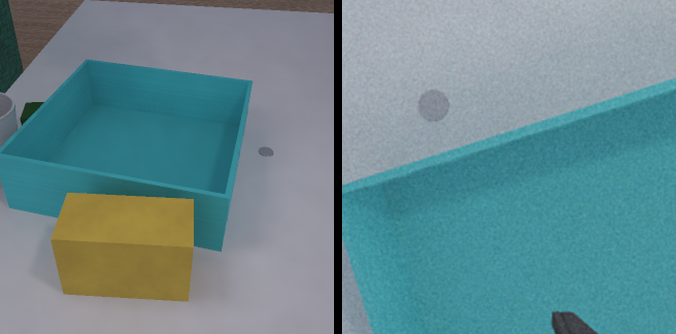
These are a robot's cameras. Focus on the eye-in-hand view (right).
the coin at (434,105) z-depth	16.2in.
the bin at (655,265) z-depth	15.6in.
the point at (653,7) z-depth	15.4in.
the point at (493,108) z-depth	16.1in.
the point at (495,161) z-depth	16.0in.
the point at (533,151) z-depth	15.9in.
